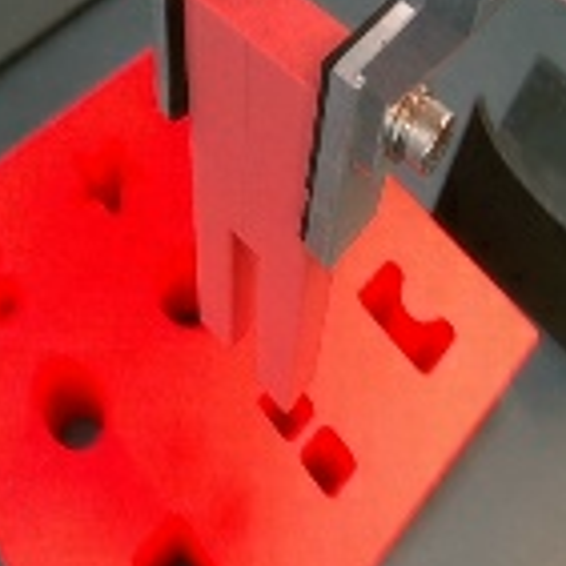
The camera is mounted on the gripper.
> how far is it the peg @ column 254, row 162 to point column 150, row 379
approx. 15 cm
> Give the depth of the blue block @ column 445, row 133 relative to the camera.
This image doesn't seem to have a blue block in it.
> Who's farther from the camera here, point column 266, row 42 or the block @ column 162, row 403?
the block @ column 162, row 403
